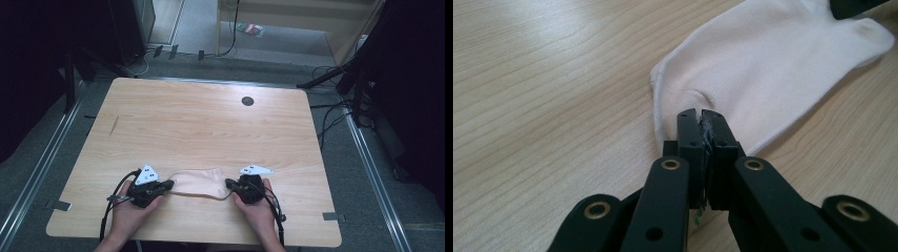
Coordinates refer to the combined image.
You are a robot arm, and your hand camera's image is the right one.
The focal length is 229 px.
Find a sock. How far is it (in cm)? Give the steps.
Position in the image: (768, 67)
Opposite edges: (717, 17), (797, 119)
Apparent size = √((797 - 717)² + (119 - 17)²) = 130 px
Real size ≈ 7.5 cm
Distance from the camera = focal length × real size / apparent size = 229 × 7.5 / 130 = 13.2 cm
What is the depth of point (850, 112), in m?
0.138
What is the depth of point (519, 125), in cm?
11.0
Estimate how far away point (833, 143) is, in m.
0.126
